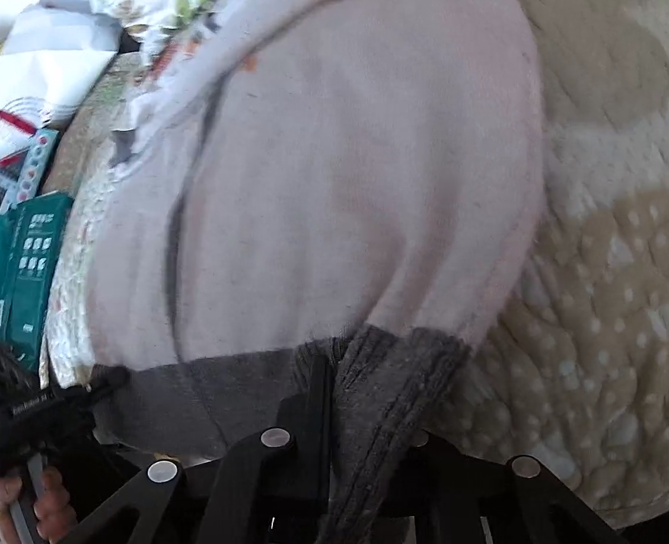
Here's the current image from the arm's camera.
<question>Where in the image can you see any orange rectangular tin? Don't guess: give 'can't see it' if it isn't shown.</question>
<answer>can't see it</answer>
<question>How far back from the lens is the point at (375, 318) in inches? Answer in a sentence.</question>
<answer>Looking through the camera, the point at (375, 318) is about 4.3 in away.</answer>
<question>What's the depth to the teal box @ (27, 264) in inches? Answer in a sentence. Don't guess: give 'can't see it' if it isn't shown.</question>
<answer>The distance between the camera and the teal box @ (27, 264) comes out to 20.6 in.</answer>
<question>Give an estimate of the distance between the point at (498, 50) and the point at (502, 225). I need it in inches. Answer in a sentence.</question>
<answer>A straight line from the point at (498, 50) to the point at (502, 225) would be 2.8 in long.</answer>
